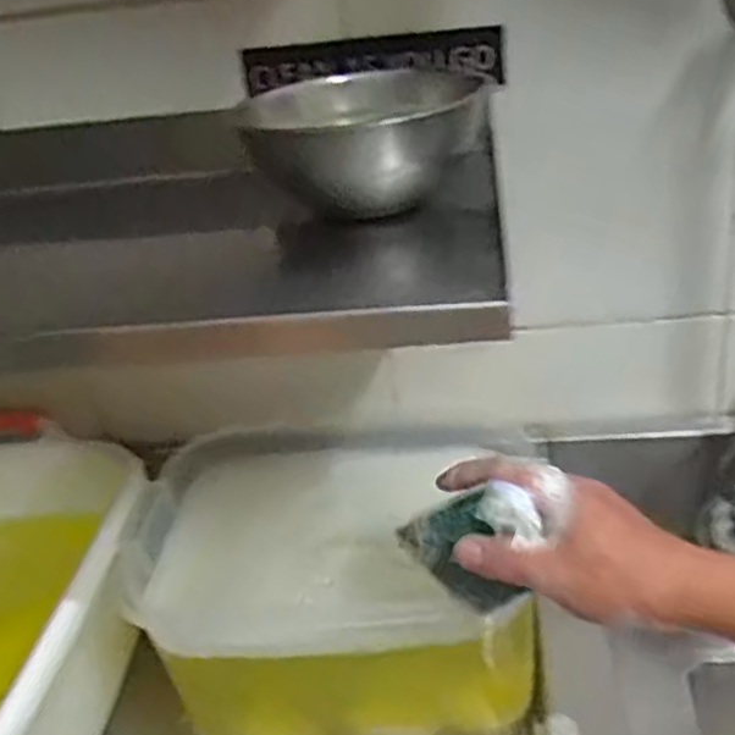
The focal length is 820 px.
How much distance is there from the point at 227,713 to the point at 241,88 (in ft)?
1.658

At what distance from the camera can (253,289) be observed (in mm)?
579

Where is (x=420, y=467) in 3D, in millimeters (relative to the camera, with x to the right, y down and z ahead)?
(48, 91, 745)

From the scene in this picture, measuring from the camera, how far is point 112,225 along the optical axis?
2.429 ft

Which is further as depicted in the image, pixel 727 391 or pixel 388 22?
pixel 727 391

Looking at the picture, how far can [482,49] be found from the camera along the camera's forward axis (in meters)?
0.633

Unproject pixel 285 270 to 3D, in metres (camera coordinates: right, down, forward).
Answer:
(-0.056, -0.066, 0.562)

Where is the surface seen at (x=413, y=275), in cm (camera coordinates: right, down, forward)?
(3.1, -6.3, 56.5)

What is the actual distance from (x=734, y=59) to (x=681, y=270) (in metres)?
0.187

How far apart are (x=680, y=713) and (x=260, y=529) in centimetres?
44.8

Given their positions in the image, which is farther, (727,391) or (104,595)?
(727,391)

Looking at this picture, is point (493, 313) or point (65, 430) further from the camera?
point (65, 430)

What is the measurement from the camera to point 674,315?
724 millimetres

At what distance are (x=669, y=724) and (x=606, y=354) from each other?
36.9cm

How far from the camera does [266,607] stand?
63.3 cm

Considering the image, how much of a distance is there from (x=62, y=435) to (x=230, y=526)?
21.9 centimetres

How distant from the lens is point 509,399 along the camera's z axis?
78.2 centimetres

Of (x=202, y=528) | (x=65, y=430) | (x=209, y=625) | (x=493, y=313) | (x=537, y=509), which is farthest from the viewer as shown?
(x=65, y=430)

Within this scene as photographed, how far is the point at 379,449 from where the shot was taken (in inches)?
30.39

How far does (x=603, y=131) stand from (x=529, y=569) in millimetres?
384

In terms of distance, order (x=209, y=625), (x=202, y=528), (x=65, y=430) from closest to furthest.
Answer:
1. (x=209, y=625)
2. (x=202, y=528)
3. (x=65, y=430)

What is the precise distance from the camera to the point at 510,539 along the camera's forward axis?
471mm

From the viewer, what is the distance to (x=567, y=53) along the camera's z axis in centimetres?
63.1
